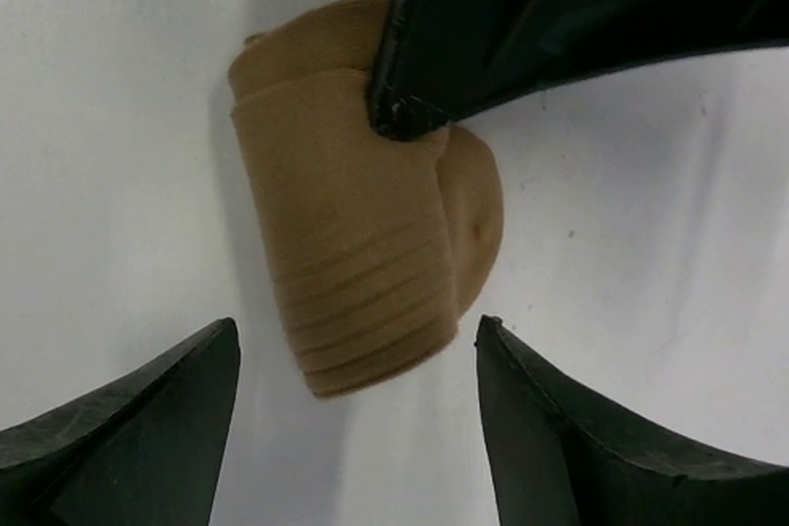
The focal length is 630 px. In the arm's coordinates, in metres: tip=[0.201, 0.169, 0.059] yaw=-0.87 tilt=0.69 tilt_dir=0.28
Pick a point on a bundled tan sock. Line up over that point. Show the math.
Bundled tan sock: pixel (384, 231)
Going straight down, the gripper lands at: (348, 327)
Gap right in the picture ≈ 0.010 m
Gap up in the picture ≈ 0.023 m
Picture right, in the arm's axes = (cos(yaw), sin(yaw)) = (cos(-0.87), sin(-0.87)) = (0.645, -0.764)
Picture up, in the arm's axes = (-sin(yaw), cos(yaw)) = (0.764, 0.645)
Move = gap right × picture right + gap up × picture up = 0.010 × (0.645, -0.764) + 0.023 × (0.764, 0.645) = (0.024, 0.007) m
New position = tip + move = (0.201, 0.169) + (0.024, 0.007) = (0.225, 0.176) m
Distance to move = √(0.024² + 0.007²) = 0.025 m
Already lined up (within 0.02 m)? 0.025 ≥ 0.02, so no
